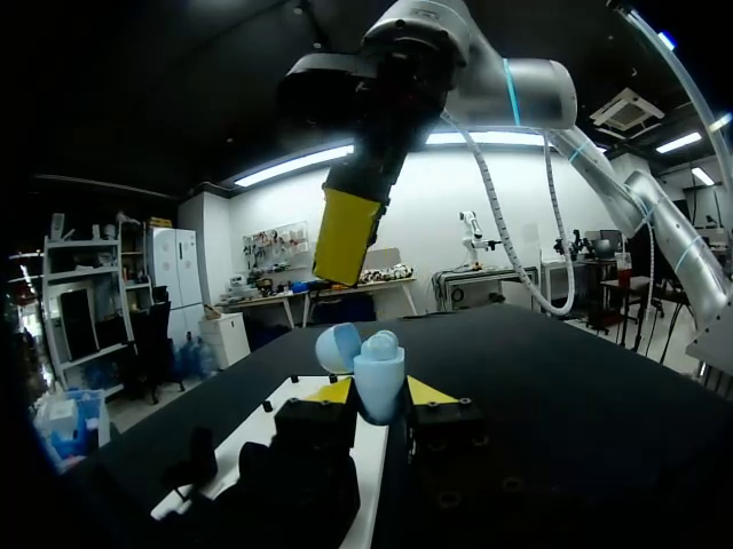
Q: I want to know how far the case at (378, 380) is from the camera. No need to be exact. Reply in plain English.
A: 0.1 meters from the camera.
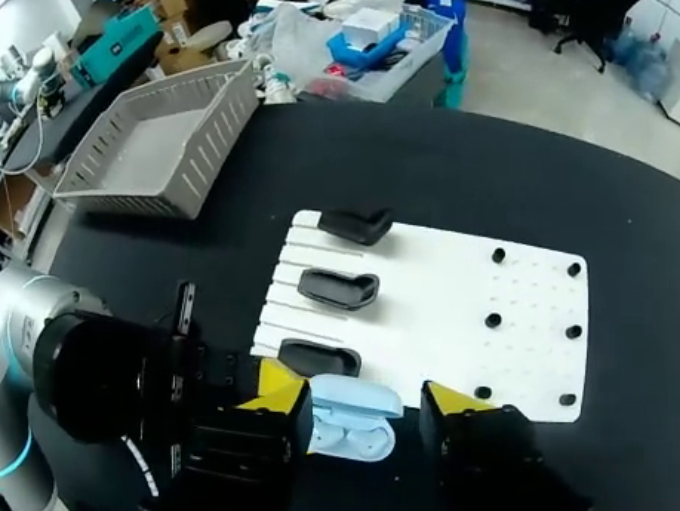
Q: I want to know how far the surface at (172, 135) is from the camera. No need to be exact. Reply in plain English.
A: 0.5 meters from the camera.
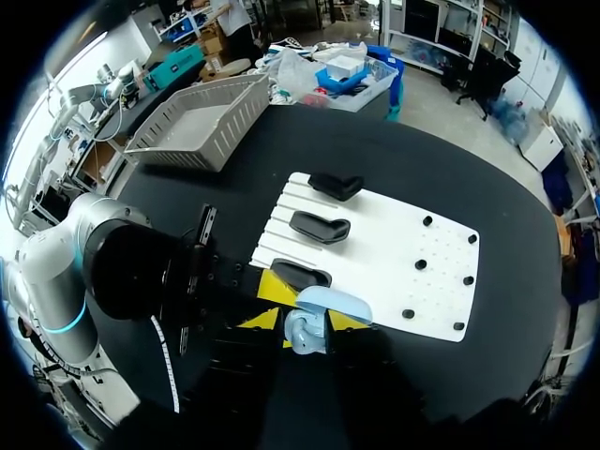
Q: I want to know how far the case at (314, 320) is from the camera. No need to be exact. Reply in plain English.
A: 0.1 meters from the camera.
